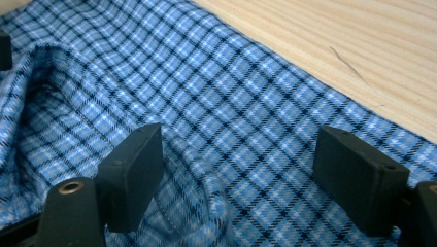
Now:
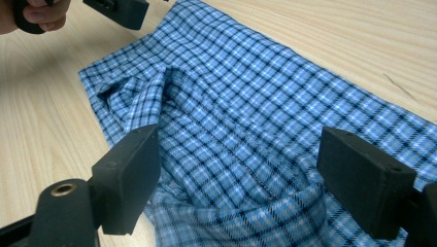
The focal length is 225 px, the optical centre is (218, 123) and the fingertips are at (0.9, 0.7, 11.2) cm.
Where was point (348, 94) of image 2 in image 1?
[280, 79]
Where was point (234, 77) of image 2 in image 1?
[144, 57]
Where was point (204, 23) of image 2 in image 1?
out of view
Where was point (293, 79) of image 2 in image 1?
[214, 58]
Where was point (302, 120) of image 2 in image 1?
[222, 116]
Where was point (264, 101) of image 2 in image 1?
[177, 90]
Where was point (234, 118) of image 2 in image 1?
[138, 117]
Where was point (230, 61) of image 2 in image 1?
[139, 34]
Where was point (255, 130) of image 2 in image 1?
[165, 135]
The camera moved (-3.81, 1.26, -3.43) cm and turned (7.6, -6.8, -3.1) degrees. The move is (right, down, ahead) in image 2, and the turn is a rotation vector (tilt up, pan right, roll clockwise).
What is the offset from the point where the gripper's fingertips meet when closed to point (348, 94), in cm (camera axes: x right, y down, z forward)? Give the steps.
Match in image 1: (280, 79)
Lens distortion: small
Without the rotation = (280, 79) rotated by (-7.6, 6.8, 3.1) degrees = (310, 112)
Disparity in x = 310 - 348 = -38 px
Pixels from centre = 310 - 218 = 92 px
Depth = (focal length * move right - pixels from centre * move ahead) / disparity = (225 * (-3.81) - 92 * (-3.43)) / (-38) = (-857.25 - (-315.56)) / (-38) = -541.69 / (-38) = 14.3 cm
Right of the camera = (x - centre x) * depth / focal length = (348 - 218) * 14.3 / 225 = 8.3 cm
Down from the camera = (y - centre y) * depth / focal length = (94 - 123) * 14.3 / 225 = -1.8 cm
From the fingertips = (right, down, depth) - fingertips = (8.3, -1.8, 14.3) - (0.9, 0.7, 11.2) = (7.4, -2.5, 3.1) cm
Between the fingers? no
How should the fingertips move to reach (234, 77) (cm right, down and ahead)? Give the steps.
Match in image 1: (144, 57)
Lens distortion: small
Without the rotation = (144, 57) rotated by (-7.6, 6.8, 3.1) degrees = (177, 87)
Disparity in x = 177 - 234 = -57 px
Pixels from centre = 177 - 218 = -41 px
Depth = (focal length * move right - pixels from centre * move ahead) / disparity = (225 * (-3.81) - (-41) * (-3.43)) / (-57) = (-857.25 - 140.63) / (-57) = -997.88 / (-57) = 17.5 cm
Right of the camera = (x - centre x) * depth / focal length = (234 - 218) * 17.5 / 225 = 1.2 cm
Down from the camera = (y - centre y) * depth / focal length = (77 - 123) * 17.5 / 225 = -3.6 cm
From the fingertips = (right, down, depth) - fingertips = (1.2, -3.6, 17.5) - (0.9, 0.7, 11.2) = (0.3, -4.3, 6.3) cm
Between the fingers? no
